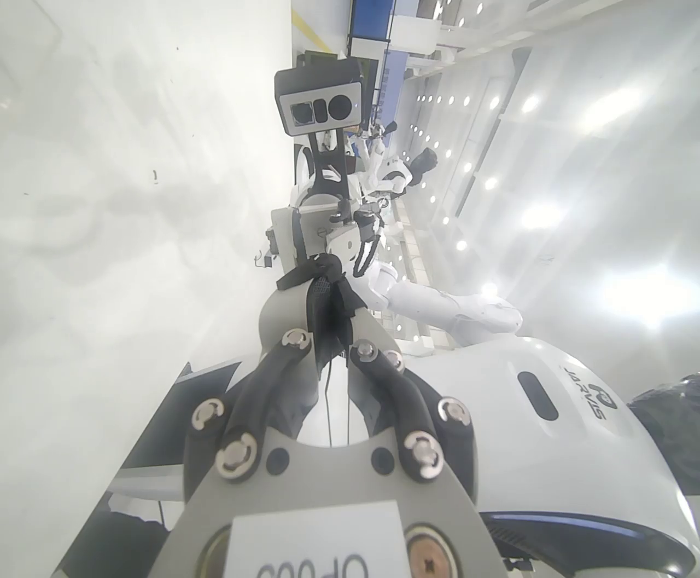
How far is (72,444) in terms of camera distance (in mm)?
184

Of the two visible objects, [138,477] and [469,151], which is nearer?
[138,477]

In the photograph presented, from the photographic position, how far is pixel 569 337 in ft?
13.589

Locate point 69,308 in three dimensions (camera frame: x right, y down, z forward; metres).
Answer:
(-0.185, 0.015, 0.169)

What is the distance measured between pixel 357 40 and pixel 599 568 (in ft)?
20.796

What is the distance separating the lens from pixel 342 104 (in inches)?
7.25

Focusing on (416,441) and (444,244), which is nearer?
(416,441)

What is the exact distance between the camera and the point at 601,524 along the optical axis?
10.45 inches

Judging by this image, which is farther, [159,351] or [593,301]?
[593,301]

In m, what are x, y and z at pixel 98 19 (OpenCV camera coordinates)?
(-0.160, -0.179, 0.163)

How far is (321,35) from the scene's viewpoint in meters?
3.170

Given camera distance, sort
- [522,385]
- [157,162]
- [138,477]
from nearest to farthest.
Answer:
[157,162] < [522,385] < [138,477]

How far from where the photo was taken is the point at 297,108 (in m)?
0.183

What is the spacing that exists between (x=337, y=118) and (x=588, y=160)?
18.581 feet

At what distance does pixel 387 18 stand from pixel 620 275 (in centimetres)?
555.5

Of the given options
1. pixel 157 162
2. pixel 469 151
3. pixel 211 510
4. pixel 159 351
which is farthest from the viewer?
pixel 469 151

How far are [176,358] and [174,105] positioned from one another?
269 millimetres

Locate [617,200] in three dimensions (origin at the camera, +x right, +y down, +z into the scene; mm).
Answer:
(4094, -1270, 3561)

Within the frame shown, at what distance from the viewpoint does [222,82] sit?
30.8 centimetres

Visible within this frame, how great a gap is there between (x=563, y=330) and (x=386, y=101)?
5691 mm

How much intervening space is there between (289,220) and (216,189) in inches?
7.56

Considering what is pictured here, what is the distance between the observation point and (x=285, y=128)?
0.197 metres

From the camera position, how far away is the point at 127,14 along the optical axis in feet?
0.595
